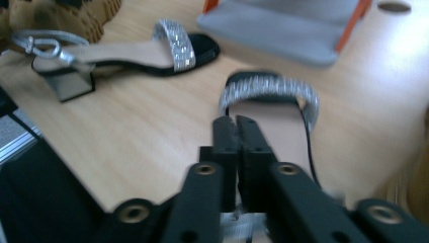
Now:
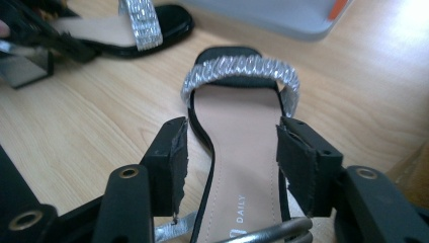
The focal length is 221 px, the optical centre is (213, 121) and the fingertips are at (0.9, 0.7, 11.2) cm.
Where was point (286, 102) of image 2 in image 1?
[308, 115]
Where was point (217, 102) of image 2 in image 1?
[249, 115]
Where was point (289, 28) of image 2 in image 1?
[303, 58]
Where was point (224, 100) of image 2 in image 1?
[255, 113]
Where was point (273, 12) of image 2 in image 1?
[287, 44]
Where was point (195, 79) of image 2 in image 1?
[234, 95]
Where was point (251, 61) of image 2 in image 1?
[279, 82]
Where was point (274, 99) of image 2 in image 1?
[297, 113]
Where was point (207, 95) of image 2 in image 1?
[240, 109]
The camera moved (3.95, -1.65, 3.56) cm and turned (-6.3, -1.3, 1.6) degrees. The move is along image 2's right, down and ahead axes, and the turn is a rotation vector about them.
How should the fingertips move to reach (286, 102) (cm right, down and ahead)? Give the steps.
In image 1: (308, 115)
Lens distortion: small
Corrected for the turn = (308, 115) rotated by (6.3, 1.3, -1.6) degrees = (314, 88)
Disparity in x = 314 − 286 = 28 px
Pixels from centre = 314 − 213 = 101 px
Depth = (focal length × move right − pixels from centre × move ahead) ÷ disparity = (221 × 3.95 − 101 × 3.56) ÷ 28 = (872.95 − 359.56) ÷ 28 = 513.39 ÷ 28 = 18.3 cm
Right of the camera = (x − centre x) × depth ÷ focal length = (286 − 213) × 18.3 ÷ 221 = 6.0 cm
Down from the camera = (y − centre y) × depth ÷ focal length = (102 − 121) × 18.3 ÷ 221 = -1.6 cm
From the fingertips = (right, down, depth) − fingertips = (6.0, -1.6, 18.3) − (0.9, 0.7, 11.2) = (5.1, -2.3, 7.1) cm
Would the fingertips close on that exact spot? no
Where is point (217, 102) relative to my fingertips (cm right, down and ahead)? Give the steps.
In image 1: (249, 115)
Lens distortion: small
Corrected for the turn = (249, 115) rotated by (6.3, 1.3, -1.6) degrees = (254, 89)
Disparity in x = 254 − 217 = 37 px
Pixels from centre = 254 − 213 = 41 px
Depth = (focal length × move right − pixels from centre × move ahead) ÷ disparity = (221 × 3.95 − 41 × 3.56) ÷ 37 = (872.95 − 145.96) ÷ 37 = 726.99 ÷ 37 = 19.6 cm
Right of the camera = (x − centre x) × depth ÷ focal length = (217 − 213) × 19.6 ÷ 221 = 0.4 cm
Down from the camera = (y − centre y) × depth ÷ focal length = (102 − 121) × 19.6 ÷ 221 = -1.7 cm
From the fingertips = (right, down, depth) − fingertips = (0.4, -1.7, 19.6) − (0.9, 0.7, 11.2) = (-0.5, -2.4, 8.4) cm
Would the fingertips close on that exact spot? no
